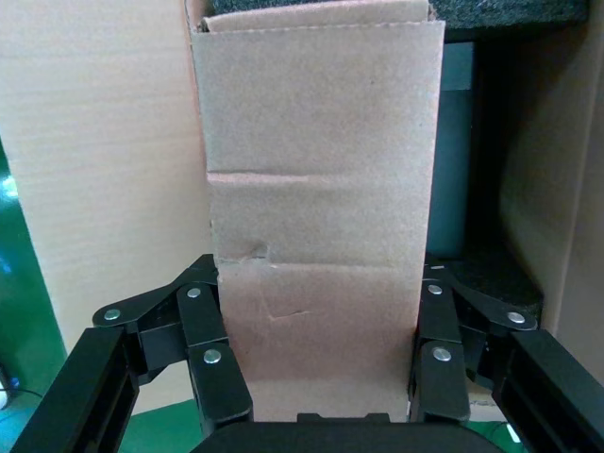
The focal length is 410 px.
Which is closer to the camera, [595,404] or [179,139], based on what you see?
[595,404]

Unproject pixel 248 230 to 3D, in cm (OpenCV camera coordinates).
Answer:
(-1.4, 0.1, 10.8)

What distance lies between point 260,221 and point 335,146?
0.03 m

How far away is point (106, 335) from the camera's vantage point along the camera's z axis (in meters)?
0.10

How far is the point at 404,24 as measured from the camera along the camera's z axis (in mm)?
89

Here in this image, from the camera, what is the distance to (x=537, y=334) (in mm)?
107

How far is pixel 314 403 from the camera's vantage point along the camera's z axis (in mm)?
126

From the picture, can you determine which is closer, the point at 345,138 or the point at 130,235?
the point at 345,138

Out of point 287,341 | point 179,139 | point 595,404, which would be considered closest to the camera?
point 595,404

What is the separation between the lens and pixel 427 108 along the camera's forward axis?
0.310ft

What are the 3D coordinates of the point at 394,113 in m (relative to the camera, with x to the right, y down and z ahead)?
(0.022, -0.026, 0.096)

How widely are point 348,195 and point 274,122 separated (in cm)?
2.6

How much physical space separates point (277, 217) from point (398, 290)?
0.124 feet

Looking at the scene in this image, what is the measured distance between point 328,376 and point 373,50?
8.9cm

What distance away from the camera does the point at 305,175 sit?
0.10m

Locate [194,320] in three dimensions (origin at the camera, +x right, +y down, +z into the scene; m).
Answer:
(-0.029, 0.025, 0.111)

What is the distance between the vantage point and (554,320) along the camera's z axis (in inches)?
12.39

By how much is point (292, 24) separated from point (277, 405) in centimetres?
10.7

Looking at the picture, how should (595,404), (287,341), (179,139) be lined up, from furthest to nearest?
(179,139) → (287,341) → (595,404)

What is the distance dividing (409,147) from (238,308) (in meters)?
0.06

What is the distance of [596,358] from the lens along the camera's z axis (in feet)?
0.82

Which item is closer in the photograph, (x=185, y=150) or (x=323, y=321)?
(x=323, y=321)

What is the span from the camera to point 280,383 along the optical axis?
0.12 m
